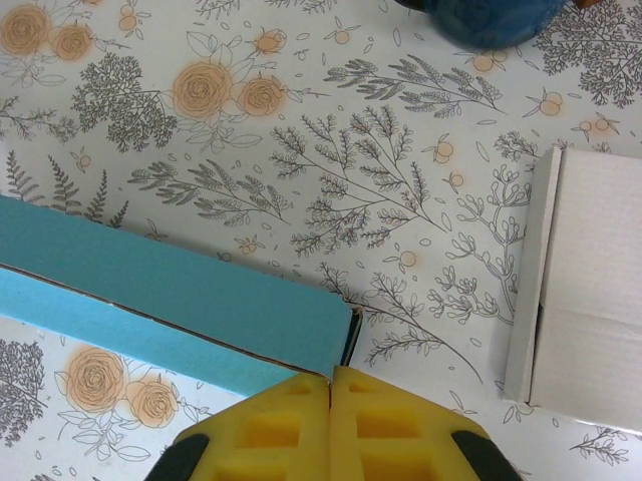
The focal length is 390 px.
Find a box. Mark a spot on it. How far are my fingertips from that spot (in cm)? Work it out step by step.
Where the fingertips would meet: at (328, 389), depth ≈ 9.3 cm
Box: at (574, 366), depth ≈ 18.1 cm
Forward = object depth - fingertip depth = 18.1 - 9.3 = 8.8 cm
Right of the fingertips ≈ 11.6 cm
Down from the fingertips ≈ 2.3 cm
Straight-line distance = √(forward² + right² + down²) = √(8.8² + 11.6² + 2.3²) = 14.7 cm
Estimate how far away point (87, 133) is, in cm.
26.2
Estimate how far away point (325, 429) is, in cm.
6.5
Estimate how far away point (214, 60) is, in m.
0.260
